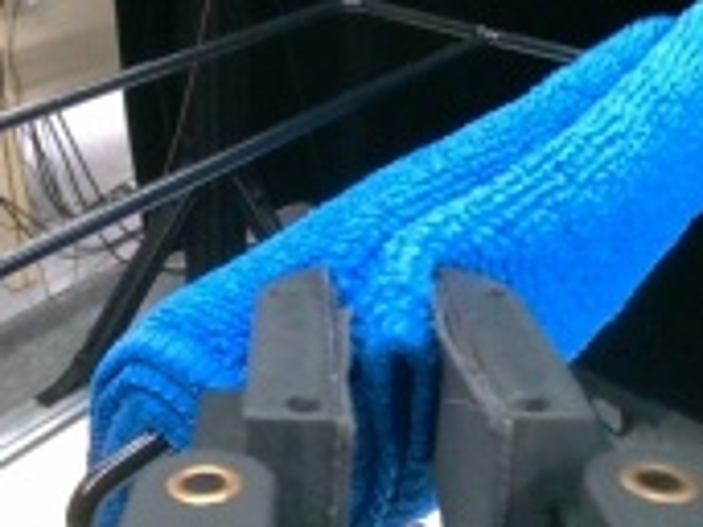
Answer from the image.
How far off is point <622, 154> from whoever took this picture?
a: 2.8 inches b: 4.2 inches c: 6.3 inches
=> c
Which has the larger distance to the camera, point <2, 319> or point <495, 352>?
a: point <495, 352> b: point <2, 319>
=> b
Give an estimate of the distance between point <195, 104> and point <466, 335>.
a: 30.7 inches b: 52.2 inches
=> b
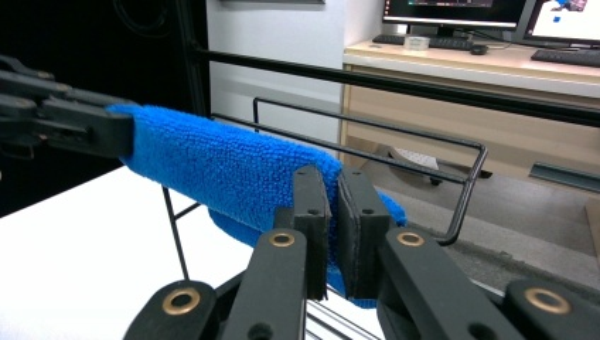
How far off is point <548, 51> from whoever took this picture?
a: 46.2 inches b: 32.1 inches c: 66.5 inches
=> a
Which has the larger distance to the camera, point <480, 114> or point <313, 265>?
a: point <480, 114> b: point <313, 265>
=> a
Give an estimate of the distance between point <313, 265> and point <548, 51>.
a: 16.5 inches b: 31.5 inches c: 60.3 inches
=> c
